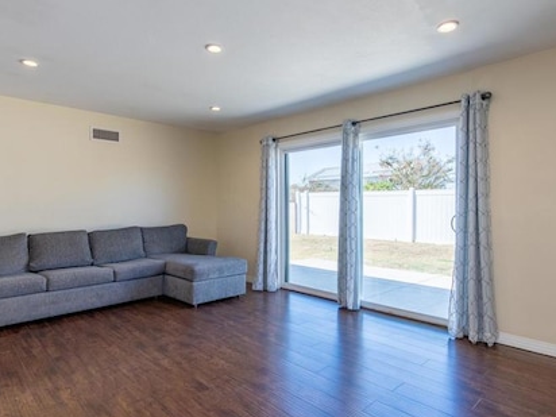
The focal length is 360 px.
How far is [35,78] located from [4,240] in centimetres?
177

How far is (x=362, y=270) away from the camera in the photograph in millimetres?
4253

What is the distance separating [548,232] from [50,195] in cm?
529

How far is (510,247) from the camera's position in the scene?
314 cm

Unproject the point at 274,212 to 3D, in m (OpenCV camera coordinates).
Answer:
(-0.05, 0.07, 5.11)

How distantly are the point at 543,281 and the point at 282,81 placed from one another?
2932 millimetres

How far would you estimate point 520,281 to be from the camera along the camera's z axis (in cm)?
308

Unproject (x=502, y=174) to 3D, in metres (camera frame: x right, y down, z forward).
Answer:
(1.97, -0.29, 3.20)

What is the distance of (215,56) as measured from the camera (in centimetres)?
302

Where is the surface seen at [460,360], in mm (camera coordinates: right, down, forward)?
(1441, 1211, 2805)

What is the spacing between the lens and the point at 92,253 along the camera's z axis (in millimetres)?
4451

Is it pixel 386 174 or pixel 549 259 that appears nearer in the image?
pixel 549 259

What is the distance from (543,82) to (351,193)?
1954mm

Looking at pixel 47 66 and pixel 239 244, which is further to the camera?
pixel 239 244

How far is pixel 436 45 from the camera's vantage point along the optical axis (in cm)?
287

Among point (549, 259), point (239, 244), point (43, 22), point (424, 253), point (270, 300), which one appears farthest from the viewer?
point (239, 244)

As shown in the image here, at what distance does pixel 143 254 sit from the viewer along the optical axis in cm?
494

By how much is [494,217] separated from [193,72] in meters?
3.04

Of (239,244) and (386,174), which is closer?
(386,174)

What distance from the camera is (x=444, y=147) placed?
367cm

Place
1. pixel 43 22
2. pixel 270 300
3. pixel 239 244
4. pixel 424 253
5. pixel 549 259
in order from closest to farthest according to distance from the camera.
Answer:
1. pixel 43 22
2. pixel 549 259
3. pixel 424 253
4. pixel 270 300
5. pixel 239 244

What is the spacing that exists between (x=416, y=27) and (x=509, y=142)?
4.50 feet

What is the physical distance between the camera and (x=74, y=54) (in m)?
2.97
